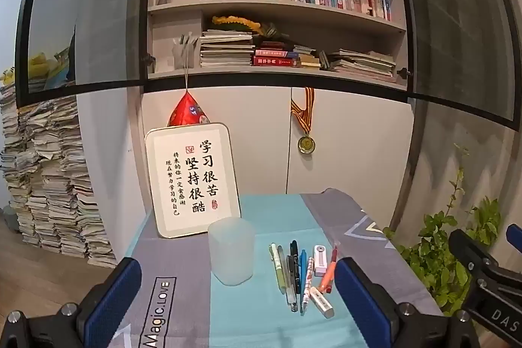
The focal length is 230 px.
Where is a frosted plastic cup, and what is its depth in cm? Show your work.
Location: (230, 235)
Edge pixels: (231, 217), (231, 285)
Span in the image = 285 - 217 = 68 px
True span ~ 11.6 cm
Depth = focal length * true span / span in the image = 230 * 11.6 / 68 = 39.2 cm
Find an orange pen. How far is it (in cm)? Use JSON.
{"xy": [326, 283], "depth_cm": 35.6}
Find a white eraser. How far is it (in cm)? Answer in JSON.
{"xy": [320, 256], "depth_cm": 41.5}
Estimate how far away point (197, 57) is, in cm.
72.8
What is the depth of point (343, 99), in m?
0.713
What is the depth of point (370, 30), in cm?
71.3
